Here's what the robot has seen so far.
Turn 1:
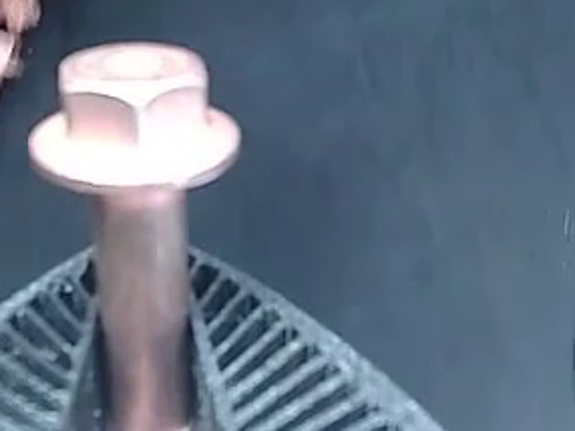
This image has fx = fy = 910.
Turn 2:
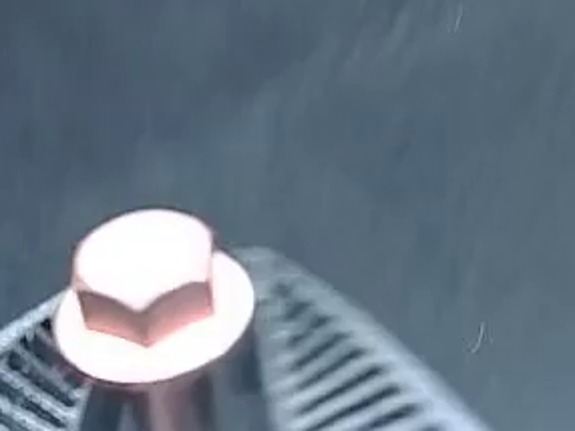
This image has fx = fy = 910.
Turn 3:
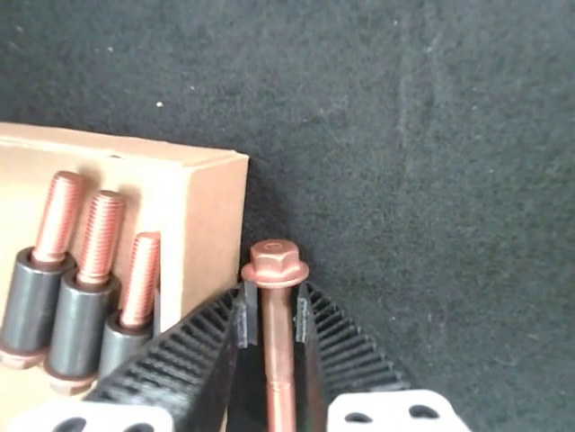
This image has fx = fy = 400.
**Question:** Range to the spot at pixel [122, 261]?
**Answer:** roughly 6.0 in

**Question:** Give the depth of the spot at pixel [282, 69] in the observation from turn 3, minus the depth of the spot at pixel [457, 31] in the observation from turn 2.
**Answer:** -7.3 in

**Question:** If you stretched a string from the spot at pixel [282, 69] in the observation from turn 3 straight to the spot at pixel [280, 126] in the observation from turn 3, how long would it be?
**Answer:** roughly 0.7 in

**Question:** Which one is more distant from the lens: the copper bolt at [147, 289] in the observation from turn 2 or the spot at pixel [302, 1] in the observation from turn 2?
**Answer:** the spot at pixel [302, 1] in the observation from turn 2

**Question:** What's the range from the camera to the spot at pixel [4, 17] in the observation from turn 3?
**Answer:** roughly 5.1 in

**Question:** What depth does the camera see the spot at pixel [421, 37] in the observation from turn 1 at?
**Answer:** roughly 12.1 in

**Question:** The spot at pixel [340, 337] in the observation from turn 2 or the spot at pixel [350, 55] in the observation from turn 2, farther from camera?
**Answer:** the spot at pixel [350, 55] in the observation from turn 2

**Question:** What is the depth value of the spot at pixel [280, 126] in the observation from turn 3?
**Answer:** roughly 5.3 in

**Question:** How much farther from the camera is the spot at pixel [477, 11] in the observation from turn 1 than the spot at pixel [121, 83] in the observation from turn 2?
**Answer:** 1.9 in

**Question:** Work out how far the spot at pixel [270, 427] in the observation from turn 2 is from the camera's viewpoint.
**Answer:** roughly 3.9 in

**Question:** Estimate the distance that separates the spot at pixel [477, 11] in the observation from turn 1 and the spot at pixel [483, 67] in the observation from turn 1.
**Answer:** roughly 0.8 in

